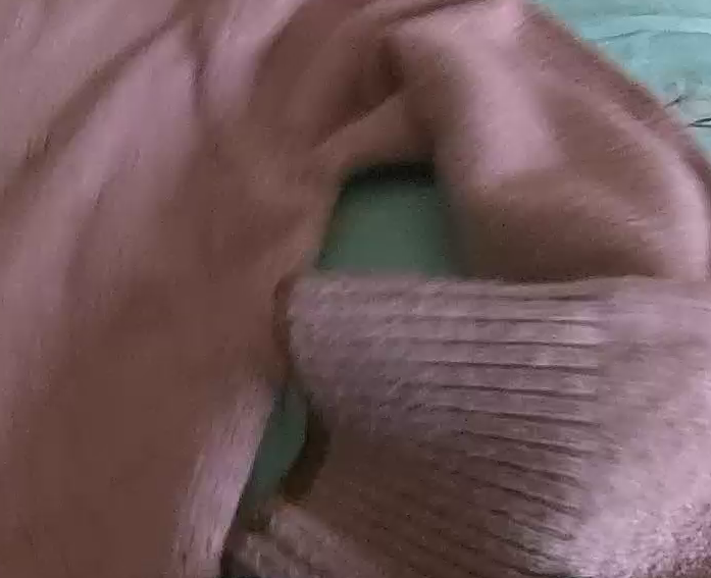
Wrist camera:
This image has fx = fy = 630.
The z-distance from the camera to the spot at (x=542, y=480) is 9.9 centimeters.
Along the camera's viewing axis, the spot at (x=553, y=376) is 10.5 centimeters out.
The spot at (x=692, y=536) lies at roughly 9.8 centimeters from the camera.
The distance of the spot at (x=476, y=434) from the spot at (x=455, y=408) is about 0.6 centimeters.
